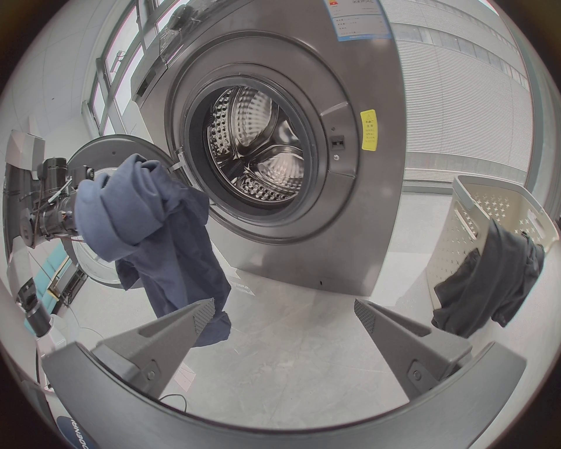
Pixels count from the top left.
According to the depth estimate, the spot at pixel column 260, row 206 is 41.9 cm from the camera.
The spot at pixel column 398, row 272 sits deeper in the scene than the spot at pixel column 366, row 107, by 31.0 cm.
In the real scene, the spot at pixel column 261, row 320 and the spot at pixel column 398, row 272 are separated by 52.0 cm, point to point.
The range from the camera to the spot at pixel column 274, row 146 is 52.5 cm.
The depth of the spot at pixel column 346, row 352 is 32.4 cm.
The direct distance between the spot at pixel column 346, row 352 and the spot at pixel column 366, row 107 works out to 54.2 cm.
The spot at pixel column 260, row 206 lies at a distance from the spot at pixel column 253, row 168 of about 29.8 cm.
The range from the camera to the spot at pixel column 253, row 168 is 63.5 cm.
